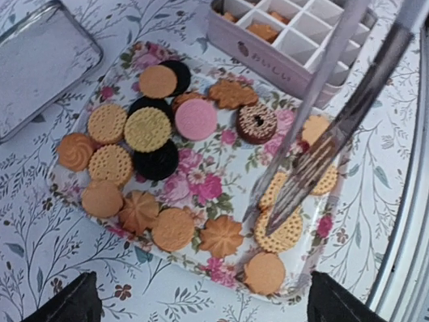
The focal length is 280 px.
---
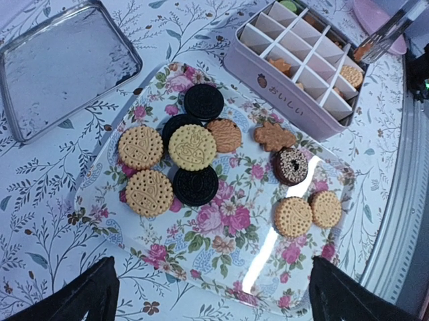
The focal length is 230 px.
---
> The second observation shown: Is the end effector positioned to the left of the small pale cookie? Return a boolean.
true
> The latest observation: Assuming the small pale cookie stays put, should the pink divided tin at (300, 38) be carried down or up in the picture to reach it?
down
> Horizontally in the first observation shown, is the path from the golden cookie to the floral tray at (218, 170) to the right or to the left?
right
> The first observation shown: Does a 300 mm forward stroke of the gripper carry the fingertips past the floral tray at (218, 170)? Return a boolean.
true
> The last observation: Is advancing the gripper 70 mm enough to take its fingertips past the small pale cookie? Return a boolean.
false
